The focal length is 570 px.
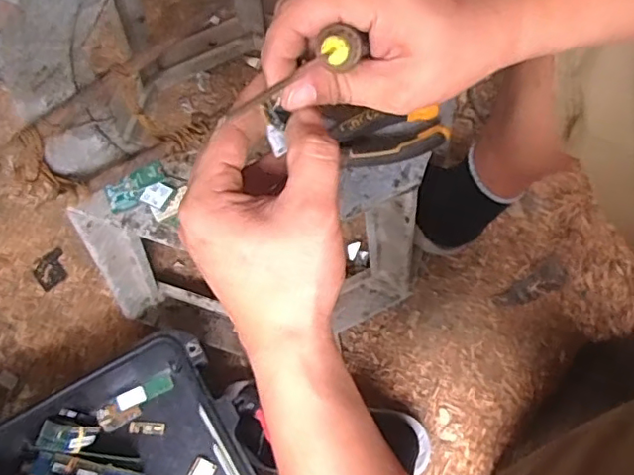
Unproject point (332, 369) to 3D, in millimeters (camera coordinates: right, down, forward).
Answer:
(7, 59, 257)

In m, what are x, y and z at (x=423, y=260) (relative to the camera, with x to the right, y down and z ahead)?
(0.152, 0.033, 0.823)

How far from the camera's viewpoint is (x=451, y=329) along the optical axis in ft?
2.635

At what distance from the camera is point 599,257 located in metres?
0.821

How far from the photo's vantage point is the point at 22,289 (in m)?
0.799

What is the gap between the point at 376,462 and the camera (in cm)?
25.2

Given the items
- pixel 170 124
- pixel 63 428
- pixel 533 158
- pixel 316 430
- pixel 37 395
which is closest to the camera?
pixel 316 430

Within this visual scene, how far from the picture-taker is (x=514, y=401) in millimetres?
783

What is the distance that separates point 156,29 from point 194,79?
0.401 feet

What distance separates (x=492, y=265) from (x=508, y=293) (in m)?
0.044

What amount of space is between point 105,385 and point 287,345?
0.574 m

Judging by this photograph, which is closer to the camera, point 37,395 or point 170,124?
point 37,395

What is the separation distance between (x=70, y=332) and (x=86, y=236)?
299mm

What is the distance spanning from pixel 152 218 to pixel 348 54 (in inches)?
10.42

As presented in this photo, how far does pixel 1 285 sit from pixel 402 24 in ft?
2.475

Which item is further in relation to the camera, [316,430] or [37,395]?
[37,395]

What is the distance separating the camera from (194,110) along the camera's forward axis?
880mm

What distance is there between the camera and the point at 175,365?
0.773 metres

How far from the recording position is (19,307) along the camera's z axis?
0.791 m

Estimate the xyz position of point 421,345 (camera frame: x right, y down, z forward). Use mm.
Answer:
(145, 151, 803)

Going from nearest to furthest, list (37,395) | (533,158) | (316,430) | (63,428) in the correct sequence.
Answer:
(316,430) → (533,158) → (63,428) → (37,395)

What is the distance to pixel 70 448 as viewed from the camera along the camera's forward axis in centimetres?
68.3

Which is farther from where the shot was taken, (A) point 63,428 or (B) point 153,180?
(A) point 63,428
